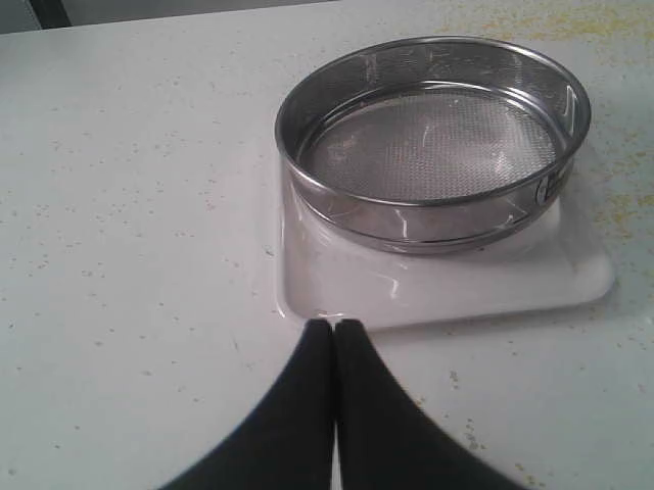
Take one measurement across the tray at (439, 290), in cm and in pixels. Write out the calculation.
True span ≈ 20.1 cm
Edges: (279, 246), (613, 270)
Span in the image = sqrt((613 - 279)^2 + (270 - 246)^2) = 335 px
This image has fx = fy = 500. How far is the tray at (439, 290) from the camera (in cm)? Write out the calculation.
Depth = focal length * true span / span in the image = 500 * 20.1 / 335 = 30.0 cm
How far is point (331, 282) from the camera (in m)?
0.309
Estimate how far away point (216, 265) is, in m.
0.327
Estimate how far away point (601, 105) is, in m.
0.432
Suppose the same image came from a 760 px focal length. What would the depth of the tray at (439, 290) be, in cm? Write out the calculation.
Depth = focal length * true span / span in the image = 760 * 20.1 / 335 = 45.6 cm
